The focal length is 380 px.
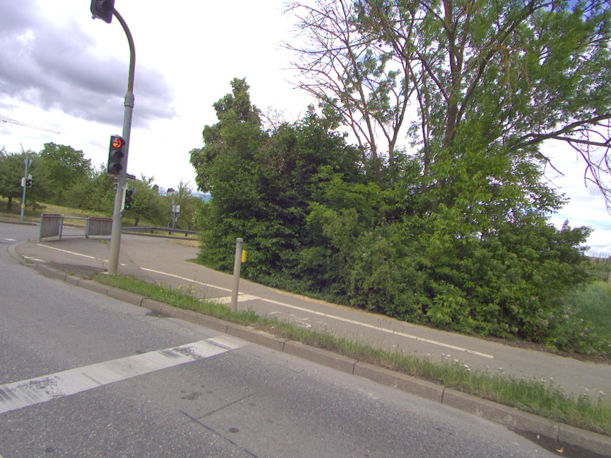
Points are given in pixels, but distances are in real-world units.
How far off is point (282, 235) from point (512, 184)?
7353mm

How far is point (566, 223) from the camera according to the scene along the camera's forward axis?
9015mm

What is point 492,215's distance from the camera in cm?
1083

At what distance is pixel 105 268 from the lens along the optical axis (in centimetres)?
948

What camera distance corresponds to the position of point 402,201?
35.1 feet

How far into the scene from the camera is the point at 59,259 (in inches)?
428

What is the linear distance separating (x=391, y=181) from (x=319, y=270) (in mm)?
4154

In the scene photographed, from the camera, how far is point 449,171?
9.91 metres

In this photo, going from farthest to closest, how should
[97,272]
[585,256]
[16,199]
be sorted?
[16,199], [585,256], [97,272]

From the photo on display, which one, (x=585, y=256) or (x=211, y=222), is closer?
(x=585, y=256)

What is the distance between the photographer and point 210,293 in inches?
347

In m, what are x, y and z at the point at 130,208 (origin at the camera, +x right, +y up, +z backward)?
(-3.97, 0.45, -8.54)

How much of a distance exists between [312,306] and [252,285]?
9.14 feet

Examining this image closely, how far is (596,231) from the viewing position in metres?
9.35

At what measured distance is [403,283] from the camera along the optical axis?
381 inches

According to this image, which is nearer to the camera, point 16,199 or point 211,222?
point 211,222

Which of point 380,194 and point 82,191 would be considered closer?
point 380,194

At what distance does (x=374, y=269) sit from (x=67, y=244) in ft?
41.4

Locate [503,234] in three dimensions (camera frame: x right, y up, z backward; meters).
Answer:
(4.96, -0.15, -9.48)

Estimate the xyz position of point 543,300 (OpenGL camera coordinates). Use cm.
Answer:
(574, -166, -909)

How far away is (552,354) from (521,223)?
3.34 meters

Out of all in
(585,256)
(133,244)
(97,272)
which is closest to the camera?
(97,272)

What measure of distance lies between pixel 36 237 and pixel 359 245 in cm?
1465
